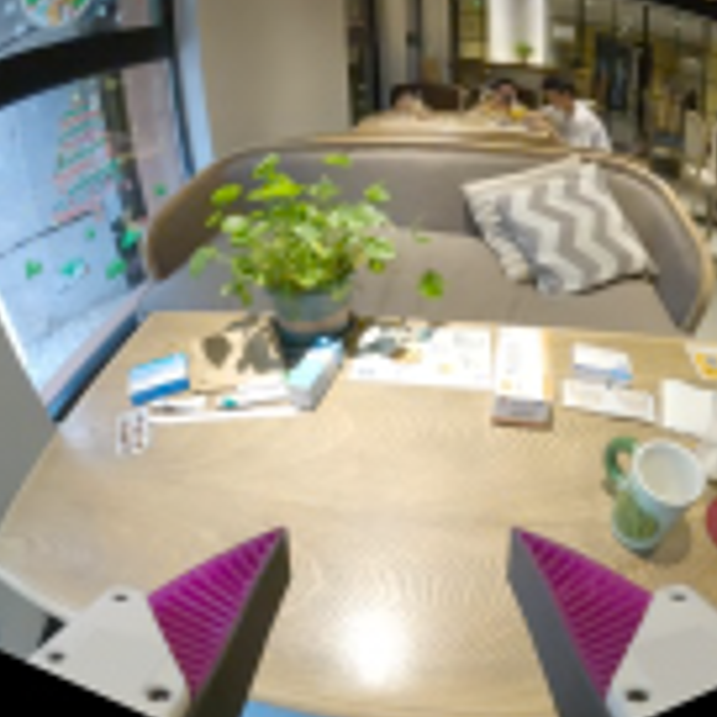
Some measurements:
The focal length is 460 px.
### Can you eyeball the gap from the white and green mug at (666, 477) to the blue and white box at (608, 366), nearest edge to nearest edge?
210 mm

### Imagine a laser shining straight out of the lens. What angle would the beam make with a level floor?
38°

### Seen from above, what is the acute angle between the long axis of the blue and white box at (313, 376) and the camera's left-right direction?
67°

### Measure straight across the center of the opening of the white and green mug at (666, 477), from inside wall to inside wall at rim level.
78 mm

